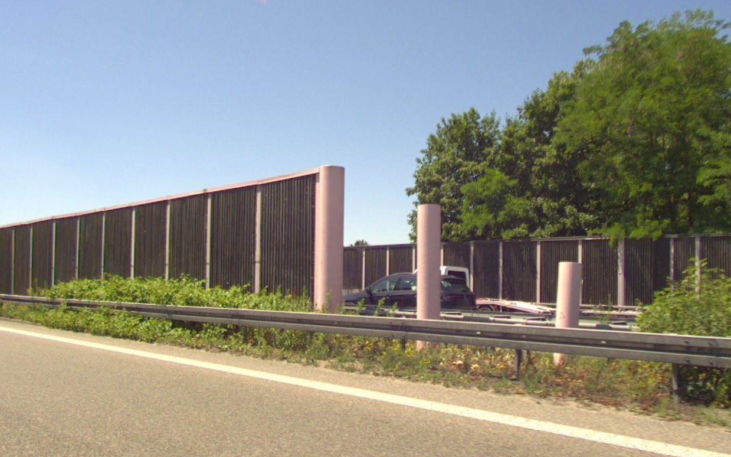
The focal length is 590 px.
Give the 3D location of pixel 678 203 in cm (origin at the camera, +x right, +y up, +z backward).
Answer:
(1570, 118, -2923)

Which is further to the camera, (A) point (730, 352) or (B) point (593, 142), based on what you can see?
(B) point (593, 142)

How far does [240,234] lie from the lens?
13.9 m

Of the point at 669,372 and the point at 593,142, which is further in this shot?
the point at 593,142

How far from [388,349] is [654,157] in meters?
22.9

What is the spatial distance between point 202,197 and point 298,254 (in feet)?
13.1

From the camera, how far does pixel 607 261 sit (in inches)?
1052

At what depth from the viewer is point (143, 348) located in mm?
11403

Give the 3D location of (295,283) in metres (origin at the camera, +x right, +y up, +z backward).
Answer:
(-1.48, -1.13, -12.45)

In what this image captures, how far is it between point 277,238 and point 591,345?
782cm

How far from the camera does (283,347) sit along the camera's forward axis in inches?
433

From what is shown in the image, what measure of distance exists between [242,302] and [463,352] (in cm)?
518

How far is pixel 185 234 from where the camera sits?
1546cm

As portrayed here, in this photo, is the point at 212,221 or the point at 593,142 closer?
the point at 212,221

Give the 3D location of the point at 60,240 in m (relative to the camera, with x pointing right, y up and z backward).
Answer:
(-10.82, -0.41, -21.20)

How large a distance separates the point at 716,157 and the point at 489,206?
36.8ft

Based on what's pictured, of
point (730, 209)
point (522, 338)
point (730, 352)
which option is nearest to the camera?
point (730, 352)

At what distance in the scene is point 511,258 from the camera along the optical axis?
3007 cm

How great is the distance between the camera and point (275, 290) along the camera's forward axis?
11.2m

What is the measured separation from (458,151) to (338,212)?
23.9 m

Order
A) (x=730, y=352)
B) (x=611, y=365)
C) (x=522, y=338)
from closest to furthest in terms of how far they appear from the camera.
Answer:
(x=730, y=352)
(x=611, y=365)
(x=522, y=338)

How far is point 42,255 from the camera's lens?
22.2 metres

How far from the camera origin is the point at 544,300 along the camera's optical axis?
12396mm
